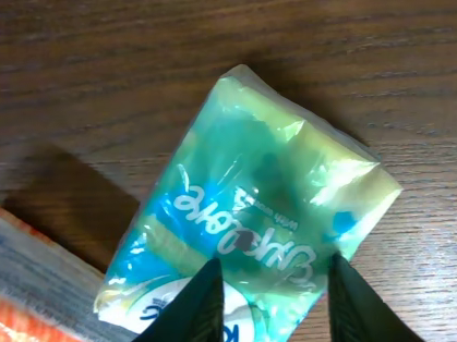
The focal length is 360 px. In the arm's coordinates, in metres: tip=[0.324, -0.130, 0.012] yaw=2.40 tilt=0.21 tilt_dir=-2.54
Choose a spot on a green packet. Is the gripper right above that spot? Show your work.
Green packet: at (255, 194)
Spot straight below the gripper: (275, 276)
Error right in the image ~ -0.005 m
Error up in the image ~ 0.026 m
Image right, in the arm's axes = (cos(yaw), sin(yaw)) = (cos(2.40), sin(2.40)) = (-0.737, 0.675)
Image up, in the arm's axes = (-sin(yaw), cos(yaw)) = (-0.675, -0.737)
Move = error right * image right + error up * image up = -0.005 * (-0.737, 0.675) + 0.026 * (-0.675, -0.737) = (-0.014, -0.023) m
Target = tip + move = (0.324, -0.130) + (-0.014, -0.023) = (0.310, -0.153) m
Length of the move = sqrt((-0.014)**2 + (-0.023)**2) = 0.027 m
Lined up (within 0.02 m)? 0.027 >= 0.02, so no
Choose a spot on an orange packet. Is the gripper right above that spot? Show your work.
Orange packet: at (12, 280)
Spot straight below the gripper: (275, 276)
Error right in the image ~ -0.068 m
Error up in the image ~ 0.000 m
Image right, in the arm's axes = (cos(yaw), sin(yaw)) = (cos(2.40), sin(2.40)) = (-0.737, 0.675)
Image up, in the arm's axes = (-sin(yaw), cos(yaw)) = (-0.675, -0.737)
Move = error right * image right + error up * image up = -0.068 * (-0.737, 0.675) + 0.000 * (-0.675, -0.737) = (0.050, -0.046) m
Target = tip + move = (0.324, -0.130) + (0.050, -0.046) = (0.374, -0.176) m
Length of the move = sqrt(0.050**2 + (-0.046)**2) = 0.068 m
Lined up (within 0.02 m)? 0.068 >= 0.02, so no
